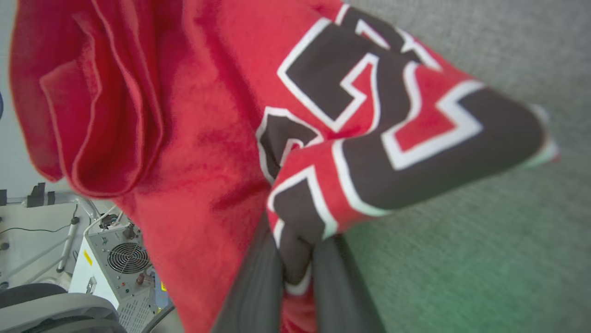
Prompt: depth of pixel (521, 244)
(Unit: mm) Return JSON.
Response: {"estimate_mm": 61}

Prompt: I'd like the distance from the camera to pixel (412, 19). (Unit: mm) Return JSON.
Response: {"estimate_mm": 73}

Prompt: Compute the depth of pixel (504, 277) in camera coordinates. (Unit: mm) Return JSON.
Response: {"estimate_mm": 65}

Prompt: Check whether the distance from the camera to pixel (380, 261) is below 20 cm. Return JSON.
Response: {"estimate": true}

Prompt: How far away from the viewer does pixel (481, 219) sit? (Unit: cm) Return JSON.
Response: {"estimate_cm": 6.8}

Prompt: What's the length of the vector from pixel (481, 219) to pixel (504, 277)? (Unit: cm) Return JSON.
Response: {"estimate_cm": 1.9}

